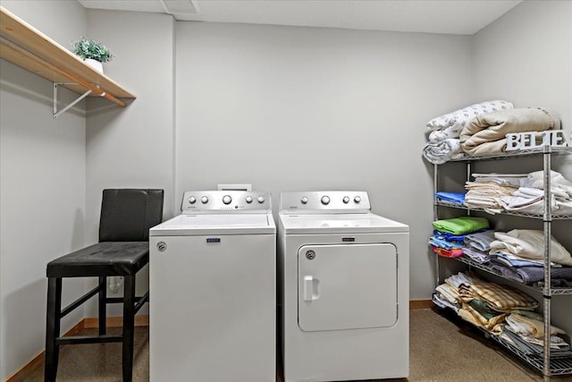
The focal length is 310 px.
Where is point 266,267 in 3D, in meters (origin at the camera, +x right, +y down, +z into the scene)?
(-0.10, 0.41, 1.65)

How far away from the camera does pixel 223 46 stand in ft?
8.18

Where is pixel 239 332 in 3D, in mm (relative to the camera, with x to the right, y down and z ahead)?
(-244, 748, 1637)

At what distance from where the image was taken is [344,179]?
8.52 feet

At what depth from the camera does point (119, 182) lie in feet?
7.65

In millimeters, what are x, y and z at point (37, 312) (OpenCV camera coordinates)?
(-1453, 712, 1811)

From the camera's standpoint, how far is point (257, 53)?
252cm

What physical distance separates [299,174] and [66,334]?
6.60ft

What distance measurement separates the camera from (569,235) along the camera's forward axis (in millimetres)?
1877

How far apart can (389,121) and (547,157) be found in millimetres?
1179

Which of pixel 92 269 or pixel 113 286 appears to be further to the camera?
pixel 113 286

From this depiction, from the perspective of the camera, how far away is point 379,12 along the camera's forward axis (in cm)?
233

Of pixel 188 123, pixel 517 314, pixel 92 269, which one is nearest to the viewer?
pixel 92 269

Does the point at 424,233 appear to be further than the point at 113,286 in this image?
Yes

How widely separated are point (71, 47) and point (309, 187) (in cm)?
198

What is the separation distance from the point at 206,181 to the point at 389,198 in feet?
5.05

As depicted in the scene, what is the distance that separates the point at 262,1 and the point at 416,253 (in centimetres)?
234

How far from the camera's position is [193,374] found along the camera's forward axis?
5.32ft

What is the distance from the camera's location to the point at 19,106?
1.67 meters

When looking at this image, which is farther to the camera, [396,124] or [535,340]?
[396,124]

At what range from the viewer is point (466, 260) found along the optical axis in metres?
2.26

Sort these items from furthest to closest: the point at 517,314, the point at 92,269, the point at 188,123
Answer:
1. the point at 188,123
2. the point at 517,314
3. the point at 92,269

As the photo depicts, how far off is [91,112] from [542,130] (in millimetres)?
3073
